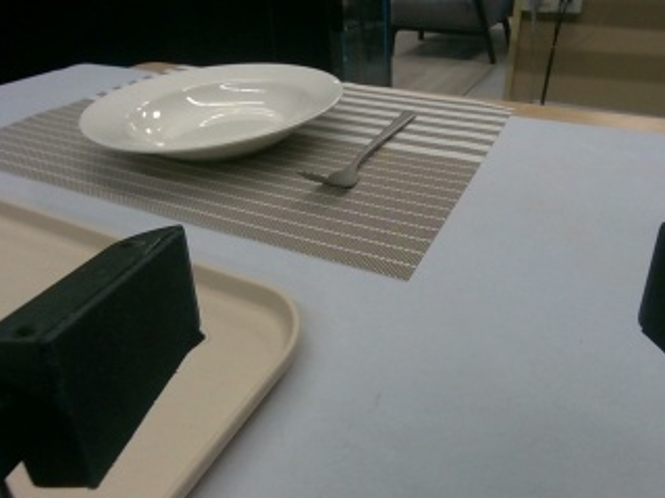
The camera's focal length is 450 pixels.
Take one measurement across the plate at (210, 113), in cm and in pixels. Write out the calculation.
Actual size ≈ 19.8 cm
Edges: (84, 112), (323, 112)
Apparent size = 323 - 84 = 239 px
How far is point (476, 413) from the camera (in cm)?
17.5
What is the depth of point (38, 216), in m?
0.281
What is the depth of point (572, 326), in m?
0.210
